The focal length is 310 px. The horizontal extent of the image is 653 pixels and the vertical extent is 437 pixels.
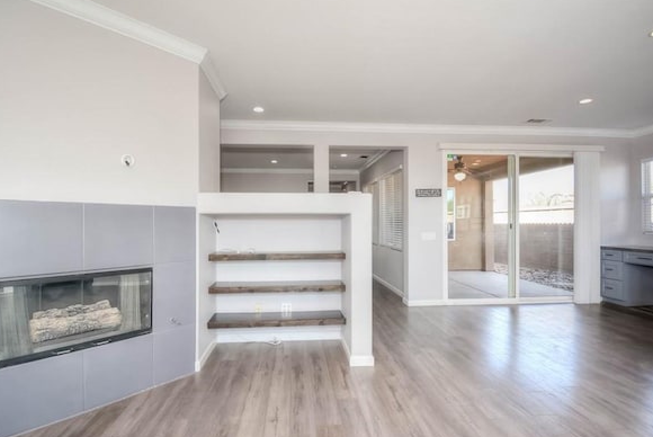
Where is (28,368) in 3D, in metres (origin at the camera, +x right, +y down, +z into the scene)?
(-1.88, 0.95, 1.89)

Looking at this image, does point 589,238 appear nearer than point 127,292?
No

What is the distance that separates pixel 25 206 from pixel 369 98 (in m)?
3.40

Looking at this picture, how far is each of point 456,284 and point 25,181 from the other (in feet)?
17.4

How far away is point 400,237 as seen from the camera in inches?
224

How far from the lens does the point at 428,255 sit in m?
4.98

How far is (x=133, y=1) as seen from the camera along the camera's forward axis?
215 cm

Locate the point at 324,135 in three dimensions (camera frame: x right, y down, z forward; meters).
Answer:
(-0.03, -1.29, 4.86)

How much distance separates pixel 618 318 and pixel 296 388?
15.1 feet

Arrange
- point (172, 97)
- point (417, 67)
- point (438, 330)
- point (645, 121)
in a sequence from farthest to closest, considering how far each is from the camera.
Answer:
point (645, 121) > point (438, 330) > point (417, 67) > point (172, 97)

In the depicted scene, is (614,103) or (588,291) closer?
(614,103)

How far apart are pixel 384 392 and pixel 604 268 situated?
4.89 m

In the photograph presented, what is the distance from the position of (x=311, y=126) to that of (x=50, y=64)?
3.21m

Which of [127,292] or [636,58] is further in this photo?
[636,58]

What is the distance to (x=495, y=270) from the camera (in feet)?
17.2

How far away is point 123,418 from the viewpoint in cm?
204

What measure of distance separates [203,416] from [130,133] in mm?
2134

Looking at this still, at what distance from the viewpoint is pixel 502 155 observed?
5.15 metres

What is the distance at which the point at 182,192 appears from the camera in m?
2.66

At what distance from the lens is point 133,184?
2370 millimetres

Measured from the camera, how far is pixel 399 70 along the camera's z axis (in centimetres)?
314

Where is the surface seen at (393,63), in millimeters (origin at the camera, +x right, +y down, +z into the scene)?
(633, -1471, 3003)

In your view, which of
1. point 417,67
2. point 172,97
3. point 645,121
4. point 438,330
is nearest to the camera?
point 172,97
